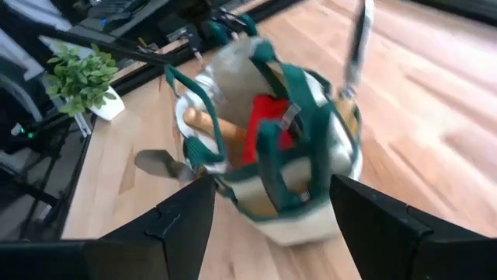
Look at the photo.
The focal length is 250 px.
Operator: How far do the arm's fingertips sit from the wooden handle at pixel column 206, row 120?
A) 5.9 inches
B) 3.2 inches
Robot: A)
